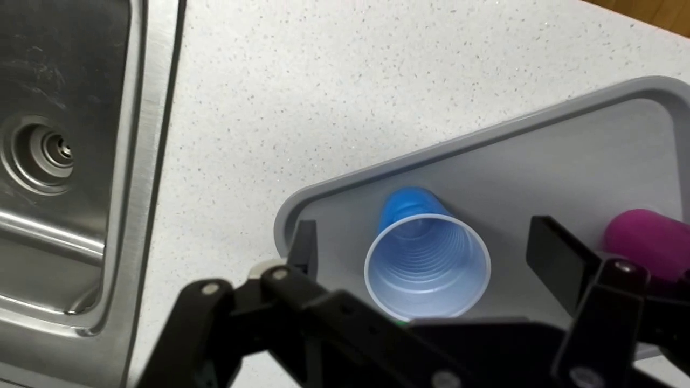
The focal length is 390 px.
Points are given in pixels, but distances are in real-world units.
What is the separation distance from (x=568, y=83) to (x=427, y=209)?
190 mm

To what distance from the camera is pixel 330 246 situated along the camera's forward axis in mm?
422

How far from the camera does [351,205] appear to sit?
0.404 m

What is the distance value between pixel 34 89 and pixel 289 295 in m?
0.600

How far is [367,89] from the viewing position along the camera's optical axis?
1.207 feet

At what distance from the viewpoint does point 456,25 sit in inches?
13.59

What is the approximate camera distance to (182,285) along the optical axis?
0.453 metres

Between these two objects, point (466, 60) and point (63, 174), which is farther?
point (63, 174)

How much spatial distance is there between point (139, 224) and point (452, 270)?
0.331 metres

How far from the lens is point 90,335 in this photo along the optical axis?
0.484m

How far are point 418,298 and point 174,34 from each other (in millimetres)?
319

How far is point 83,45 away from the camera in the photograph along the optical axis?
492mm

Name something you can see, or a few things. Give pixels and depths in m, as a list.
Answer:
- magenta cup [647,242]: 0.346 m
- grey tray [581,140]: 0.369 m
- blue cup [412,205]: 0.312 m

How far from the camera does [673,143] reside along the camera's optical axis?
36.5 centimetres

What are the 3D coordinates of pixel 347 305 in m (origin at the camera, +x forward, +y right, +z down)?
(0.093, 0.000, 0.027)

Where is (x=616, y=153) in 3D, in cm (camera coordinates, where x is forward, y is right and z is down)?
(37.2, 25.3, -3.4)

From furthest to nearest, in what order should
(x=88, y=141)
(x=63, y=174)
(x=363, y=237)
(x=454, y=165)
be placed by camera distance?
(x=63, y=174) > (x=88, y=141) > (x=363, y=237) > (x=454, y=165)

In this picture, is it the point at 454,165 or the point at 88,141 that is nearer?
the point at 454,165
